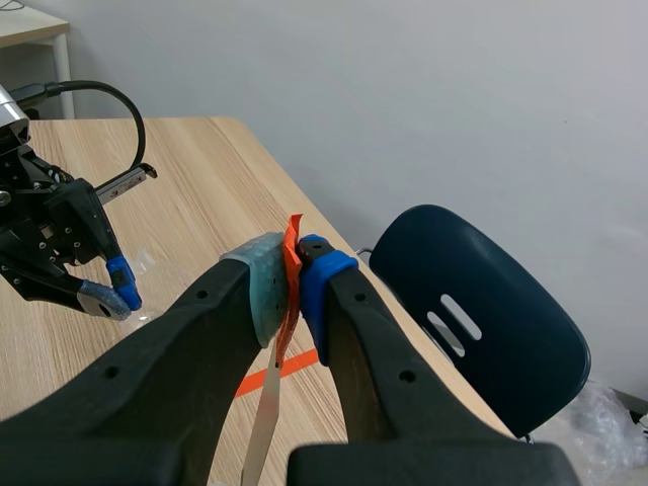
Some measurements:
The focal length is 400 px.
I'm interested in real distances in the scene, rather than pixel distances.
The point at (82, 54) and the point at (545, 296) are 1.406 metres apart.
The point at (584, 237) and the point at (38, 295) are 1.334 metres apart.
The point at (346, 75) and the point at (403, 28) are 0.182 metres apart.
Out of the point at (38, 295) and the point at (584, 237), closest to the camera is the point at (38, 295).
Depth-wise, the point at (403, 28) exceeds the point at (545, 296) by 0.285 metres.
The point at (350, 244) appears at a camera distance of 1.382 metres.
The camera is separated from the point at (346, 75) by 1.058 metres.
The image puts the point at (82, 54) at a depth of 1.192 metres.
